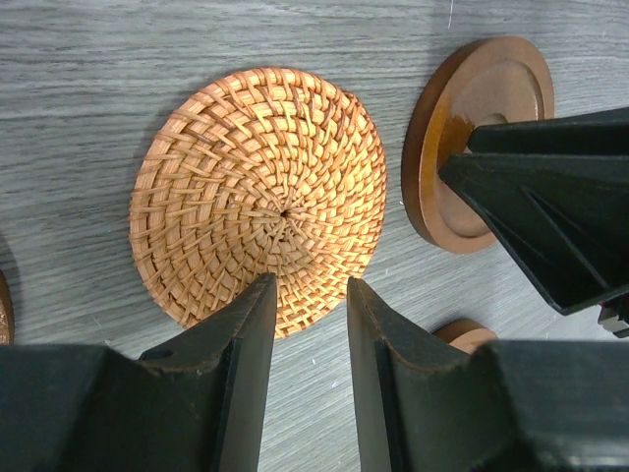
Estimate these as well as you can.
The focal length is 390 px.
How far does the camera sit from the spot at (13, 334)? 11.1 centimetres.
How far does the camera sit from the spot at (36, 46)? 9.5 centimetres.
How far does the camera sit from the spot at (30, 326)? 11.5 centimetres.
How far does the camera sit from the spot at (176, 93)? 11.6 centimetres.
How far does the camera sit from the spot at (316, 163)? 14.6 centimetres.
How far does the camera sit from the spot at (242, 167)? 13.1 centimetres.
